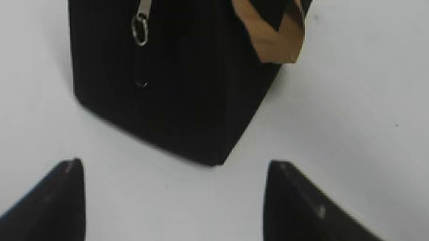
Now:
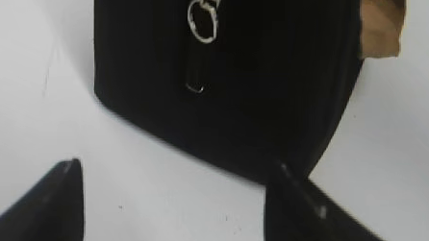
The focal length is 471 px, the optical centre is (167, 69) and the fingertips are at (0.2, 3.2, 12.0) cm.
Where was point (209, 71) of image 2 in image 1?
[149, 69]
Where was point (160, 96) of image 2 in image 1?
[118, 91]
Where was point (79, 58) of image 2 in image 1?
[64, 69]
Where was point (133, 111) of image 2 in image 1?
[101, 106]
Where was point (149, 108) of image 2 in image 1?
[112, 102]
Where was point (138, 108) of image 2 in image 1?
[104, 102]
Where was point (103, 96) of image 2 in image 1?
[80, 96]
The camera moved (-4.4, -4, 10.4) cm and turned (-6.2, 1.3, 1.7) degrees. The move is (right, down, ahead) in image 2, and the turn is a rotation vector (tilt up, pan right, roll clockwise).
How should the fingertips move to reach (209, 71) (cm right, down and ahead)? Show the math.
Same point in image 1: (149, 69)
Lens distortion: small
Corrected for the turn = (149, 69) rotated by (6.2, -1.3, -1.7) degrees = (137, 19)
Disparity in x = 137 - 209 = -72 px
Pixels from centre = 137 - 167 = -30 px
Depth = (focal length * move right - pixels from centre * move ahead) / disparity = (471 * (-4.4) - (-30) * 10.4) / (-72) = (-2072.4 - (-312)) / (-72) = -1760.4 / (-72) = 24.5 cm
Right of the camera = (x - centre x) * depth / focal length = (209 - 167) * 24.5 / 471 = 2.2 cm
Down from the camera = (y - centre y) * depth / focal length = (71 - 69) * 24.5 / 471 = 0.1 cm
From the fingertips = (right, down, depth) - fingertips = (2.2, 0.1, 24.5) - (0.2, 3.2, 12.0) = (2.0, -3.1, 12.5) cm
Between the fingers? no
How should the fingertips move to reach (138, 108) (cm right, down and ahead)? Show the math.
Same point in image 1: (104, 102)
Lens distortion: small
Corrected for the turn = (104, 102) rotated by (6.2, -1.3, -1.7) degrees = (93, 53)
Disparity in y = 53 - 108 = -55 px
Pixels from centre = 53 - 69 = -16 px
Depth = (focal length * move down - pixels from centre * move ahead) / disparity = (471 * (-4) - (-16) * 10.4) / (-55) = (-1884 - (-166.4)) / (-55) = -1717.6 / (-55) = 31.2 cm
Right of the camera = (x - centre x) * depth / focal length = (138 - 167) * 31.2 / 471 = -1.9 cm
Down from the camera = (y - centre y) * depth / focal length = (108 - 69) * 31.2 / 471 = 2.6 cm
From the fingertips = (right, down, depth) - fingertips = (-1.9, 2.6, 31.2) - (0.2, 3.2, 12.0) = (-2.1, -0.6, 19.2) cm
Between the fingers? no
